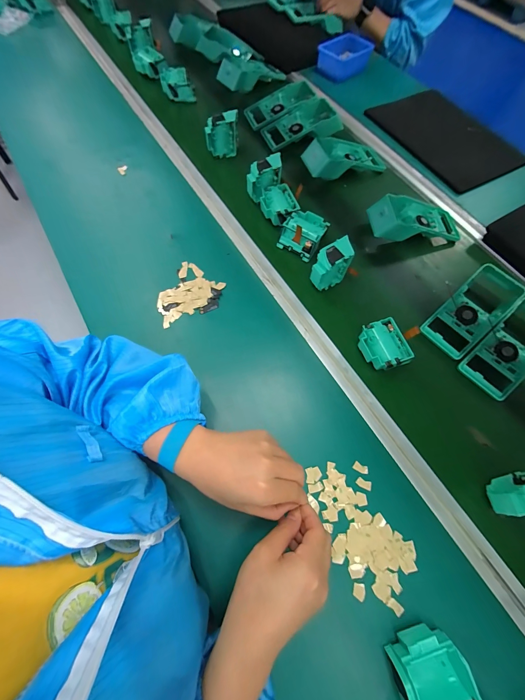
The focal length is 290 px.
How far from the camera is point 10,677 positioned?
0.146m

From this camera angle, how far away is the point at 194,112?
75.0 centimetres

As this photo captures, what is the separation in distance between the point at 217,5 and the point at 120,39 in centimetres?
44.9

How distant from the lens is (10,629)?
0.513 feet

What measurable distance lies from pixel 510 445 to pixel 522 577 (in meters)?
0.165

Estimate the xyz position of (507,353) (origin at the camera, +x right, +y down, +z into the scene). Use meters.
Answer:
(0.400, 0.006, 0.465)

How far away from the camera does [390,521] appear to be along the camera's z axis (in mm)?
378

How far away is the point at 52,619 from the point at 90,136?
0.908 m

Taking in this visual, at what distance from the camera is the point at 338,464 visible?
40.4 centimetres

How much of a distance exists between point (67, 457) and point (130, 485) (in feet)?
0.210

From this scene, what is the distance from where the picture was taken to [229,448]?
0.956 feet

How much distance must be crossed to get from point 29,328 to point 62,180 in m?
0.525

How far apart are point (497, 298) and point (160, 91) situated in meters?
0.952

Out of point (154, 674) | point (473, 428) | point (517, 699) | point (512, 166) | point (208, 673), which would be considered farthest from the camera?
point (512, 166)

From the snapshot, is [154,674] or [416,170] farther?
[416,170]

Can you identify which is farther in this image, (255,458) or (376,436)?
(376,436)

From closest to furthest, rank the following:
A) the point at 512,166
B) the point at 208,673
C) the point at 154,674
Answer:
the point at 154,674, the point at 208,673, the point at 512,166

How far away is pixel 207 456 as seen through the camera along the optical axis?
290 millimetres

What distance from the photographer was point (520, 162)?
707mm

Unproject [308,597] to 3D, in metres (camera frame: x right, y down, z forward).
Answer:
(0.039, 0.210, 0.242)

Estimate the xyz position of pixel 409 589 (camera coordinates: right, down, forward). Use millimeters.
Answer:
(182, 296, 352)

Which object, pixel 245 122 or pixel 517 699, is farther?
pixel 245 122

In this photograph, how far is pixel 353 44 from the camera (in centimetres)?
84.3
